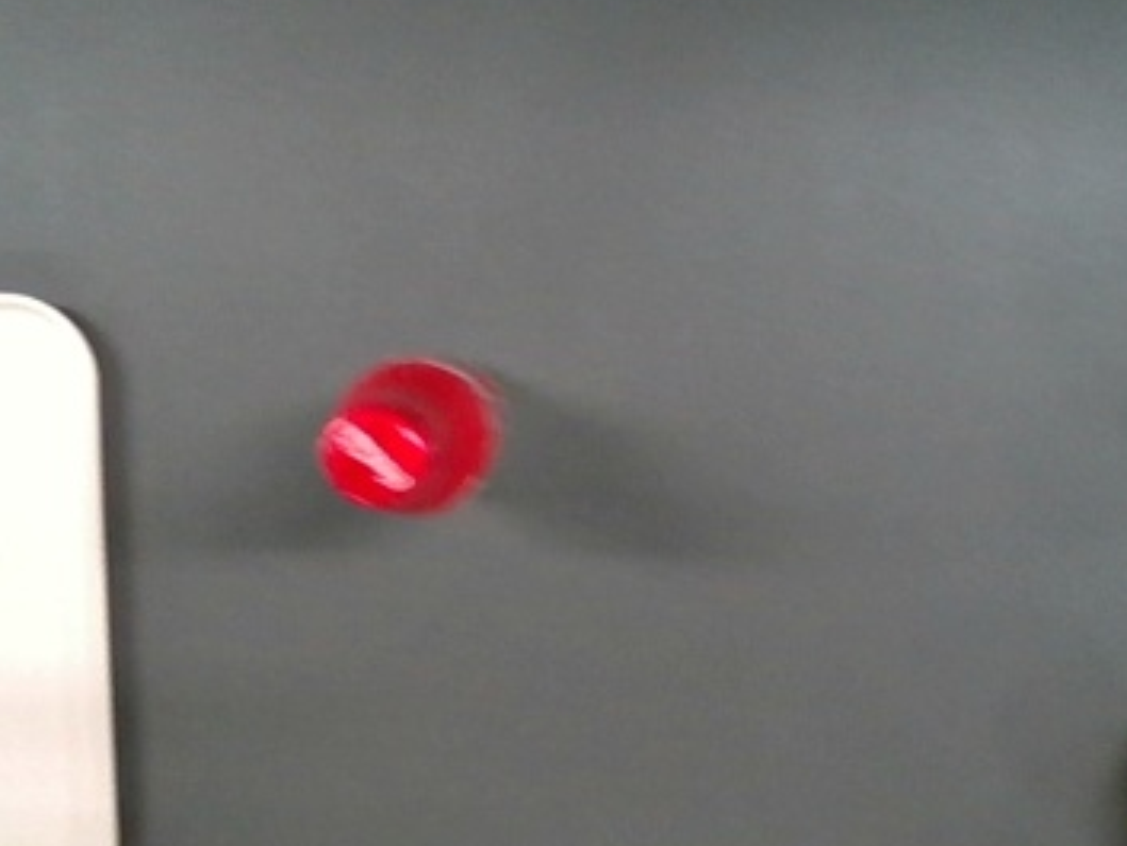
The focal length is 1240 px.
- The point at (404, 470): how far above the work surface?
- 18.4 cm
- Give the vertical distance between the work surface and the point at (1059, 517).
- 0.0 cm
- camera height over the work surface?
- 51.1 cm
